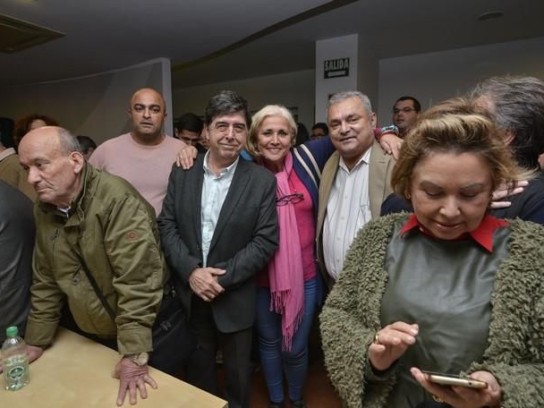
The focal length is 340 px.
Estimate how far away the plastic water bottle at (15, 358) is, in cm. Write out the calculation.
Edge pixels: (13, 326), (17, 390)
Real span ≈ 22.3 cm
Span in pixels = √((17 - 13)² + (390 - 326)²) = 64 px
Depth = focal length · real span / span in pixels = 340 · 22.3 / 64 = 118.5 cm
